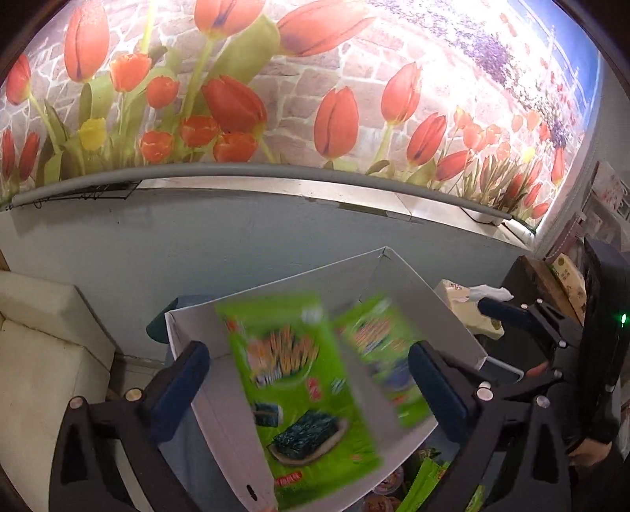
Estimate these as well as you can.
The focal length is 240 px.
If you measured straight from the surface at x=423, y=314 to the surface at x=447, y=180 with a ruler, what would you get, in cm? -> 24.9 centimetres
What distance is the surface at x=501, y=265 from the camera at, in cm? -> 54.7 centimetres
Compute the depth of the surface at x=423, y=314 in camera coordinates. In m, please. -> 0.298 metres
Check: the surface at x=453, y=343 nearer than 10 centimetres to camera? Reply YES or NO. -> NO
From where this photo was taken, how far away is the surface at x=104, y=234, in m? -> 0.331 metres
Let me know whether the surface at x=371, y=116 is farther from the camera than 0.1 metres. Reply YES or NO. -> YES
